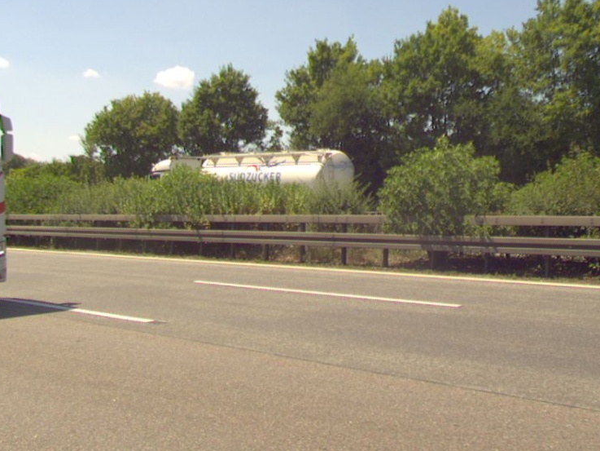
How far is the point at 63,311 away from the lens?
1173 cm

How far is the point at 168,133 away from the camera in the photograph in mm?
61109

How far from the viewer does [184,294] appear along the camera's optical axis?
45.7 ft

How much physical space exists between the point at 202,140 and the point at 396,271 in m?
42.7

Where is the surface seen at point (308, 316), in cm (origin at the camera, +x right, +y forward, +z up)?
(13, 1072, -116)

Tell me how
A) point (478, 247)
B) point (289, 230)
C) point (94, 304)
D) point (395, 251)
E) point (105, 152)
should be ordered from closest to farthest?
point (94, 304)
point (478, 247)
point (395, 251)
point (289, 230)
point (105, 152)

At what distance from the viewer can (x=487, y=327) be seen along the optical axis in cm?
955

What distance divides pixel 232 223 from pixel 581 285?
10.1 m

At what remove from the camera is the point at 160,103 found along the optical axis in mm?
65894

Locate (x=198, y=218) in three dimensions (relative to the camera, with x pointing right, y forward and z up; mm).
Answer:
(-2765, 22396, 180)

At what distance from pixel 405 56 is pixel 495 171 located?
29.5m

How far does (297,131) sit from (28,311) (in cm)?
4272

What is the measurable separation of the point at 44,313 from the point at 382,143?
126 feet

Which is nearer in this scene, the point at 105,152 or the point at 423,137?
the point at 423,137

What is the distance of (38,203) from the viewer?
3138 cm

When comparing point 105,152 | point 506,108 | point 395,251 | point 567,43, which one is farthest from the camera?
point 105,152

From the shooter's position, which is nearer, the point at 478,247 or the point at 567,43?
the point at 478,247

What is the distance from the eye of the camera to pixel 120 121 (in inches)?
2571

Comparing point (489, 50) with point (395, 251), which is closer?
point (395, 251)

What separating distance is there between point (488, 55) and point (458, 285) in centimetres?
3285

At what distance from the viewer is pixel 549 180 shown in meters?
17.6

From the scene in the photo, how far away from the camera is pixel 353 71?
5053cm

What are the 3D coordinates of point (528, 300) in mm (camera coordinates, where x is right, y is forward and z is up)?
(3435, 12069, -1092)
